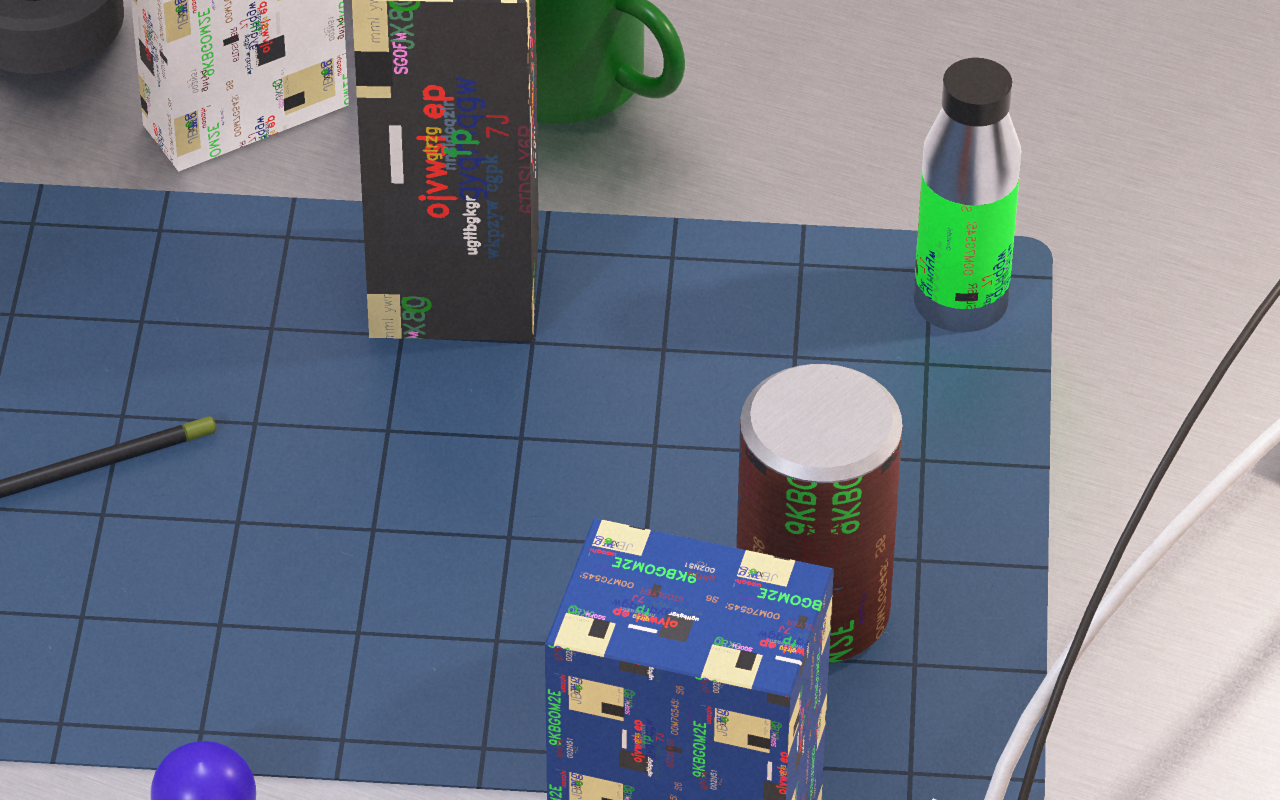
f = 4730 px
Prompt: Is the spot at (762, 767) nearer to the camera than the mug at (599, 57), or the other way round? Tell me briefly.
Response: The spot at (762, 767) is closer to the camera.

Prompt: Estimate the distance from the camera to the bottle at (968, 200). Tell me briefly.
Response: Maybe 6.8 ft.

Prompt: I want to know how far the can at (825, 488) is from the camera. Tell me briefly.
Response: I'd say 6.3 ft.

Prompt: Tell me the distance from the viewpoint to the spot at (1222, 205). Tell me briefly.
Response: It's about 7.2 ft away.

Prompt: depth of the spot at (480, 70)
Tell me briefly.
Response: 6.6 ft or so.

